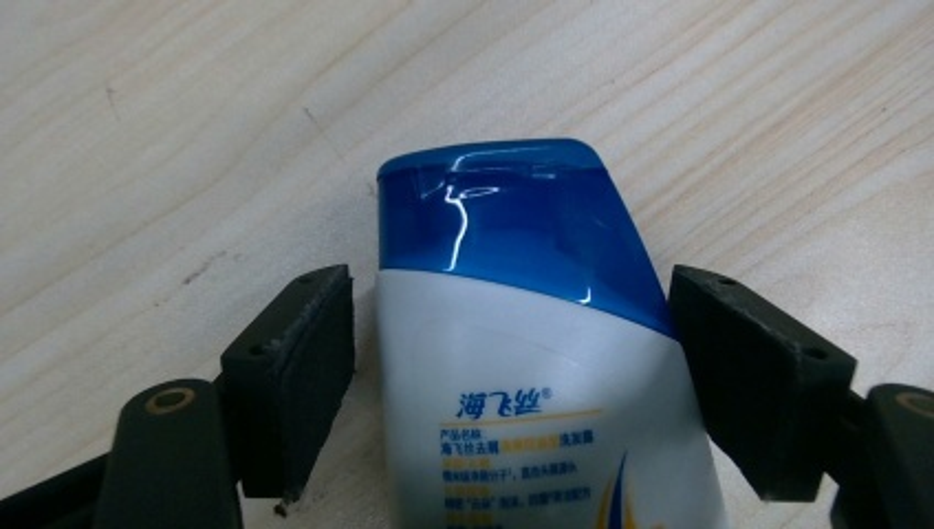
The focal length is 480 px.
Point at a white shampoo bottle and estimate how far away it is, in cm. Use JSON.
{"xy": [529, 386], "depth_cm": 7.6}
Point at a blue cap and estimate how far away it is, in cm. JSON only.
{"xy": [518, 225], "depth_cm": 8.1}
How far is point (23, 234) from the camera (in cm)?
11.7
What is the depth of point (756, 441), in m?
0.069
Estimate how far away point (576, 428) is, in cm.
7.4
